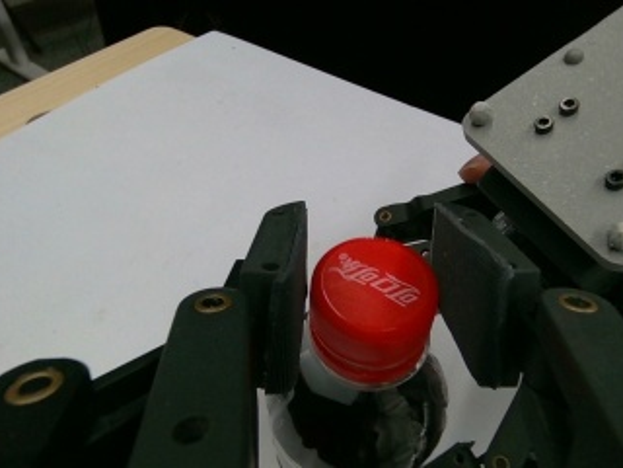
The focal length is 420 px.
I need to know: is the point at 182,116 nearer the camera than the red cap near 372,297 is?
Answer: no
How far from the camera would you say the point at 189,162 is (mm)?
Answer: 405 mm from the camera.
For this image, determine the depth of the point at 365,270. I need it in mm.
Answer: 101 mm, roughly.
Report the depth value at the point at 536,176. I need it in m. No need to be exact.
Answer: Approximately 0.11 m.
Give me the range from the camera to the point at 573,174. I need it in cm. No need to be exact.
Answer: That's 11 cm.
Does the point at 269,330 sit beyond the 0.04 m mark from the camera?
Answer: yes
